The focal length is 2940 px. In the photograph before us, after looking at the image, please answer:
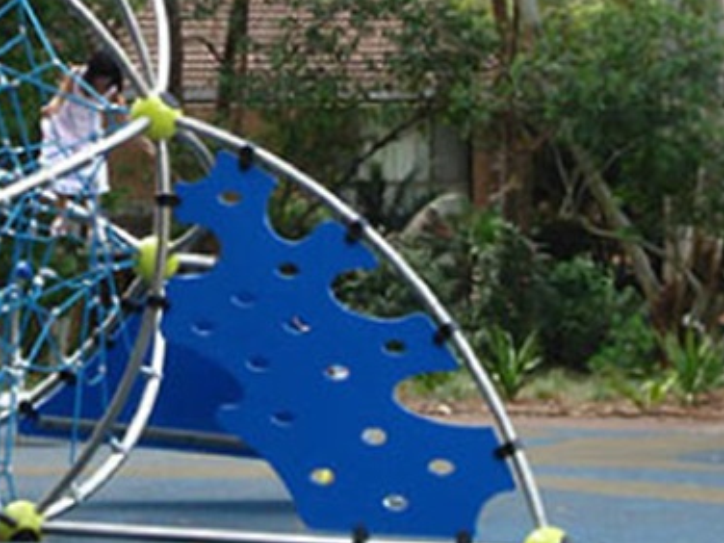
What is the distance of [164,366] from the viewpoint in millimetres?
15559

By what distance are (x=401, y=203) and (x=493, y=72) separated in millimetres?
2508

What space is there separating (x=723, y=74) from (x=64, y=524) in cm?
2214

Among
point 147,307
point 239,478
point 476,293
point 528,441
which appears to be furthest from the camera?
point 476,293

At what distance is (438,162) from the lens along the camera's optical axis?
40356 mm

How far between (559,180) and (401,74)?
3.39 m

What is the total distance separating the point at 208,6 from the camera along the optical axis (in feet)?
119

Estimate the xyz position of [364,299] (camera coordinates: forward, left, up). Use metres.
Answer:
(34.64, -0.03, -0.33)

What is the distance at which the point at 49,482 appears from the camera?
17.4m

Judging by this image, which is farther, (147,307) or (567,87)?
(567,87)

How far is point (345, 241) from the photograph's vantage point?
566 inches

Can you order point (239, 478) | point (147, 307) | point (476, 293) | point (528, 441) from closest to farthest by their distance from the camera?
point (147, 307) < point (239, 478) < point (528, 441) < point (476, 293)

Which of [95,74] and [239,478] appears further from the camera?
[239,478]

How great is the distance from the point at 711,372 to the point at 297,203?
10037mm

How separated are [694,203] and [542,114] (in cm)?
238

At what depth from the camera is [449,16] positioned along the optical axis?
37.2 metres

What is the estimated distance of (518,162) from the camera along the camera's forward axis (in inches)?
1497

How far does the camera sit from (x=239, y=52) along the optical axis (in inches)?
1464

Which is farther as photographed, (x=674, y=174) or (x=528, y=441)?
(x=674, y=174)

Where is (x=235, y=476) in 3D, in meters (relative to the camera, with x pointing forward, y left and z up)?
(18.46, 0.79, -1.29)

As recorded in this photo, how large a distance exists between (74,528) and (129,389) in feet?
2.79

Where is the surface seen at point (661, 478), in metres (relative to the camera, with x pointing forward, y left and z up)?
(18.55, -1.86, -1.29)

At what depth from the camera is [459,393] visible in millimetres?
26371
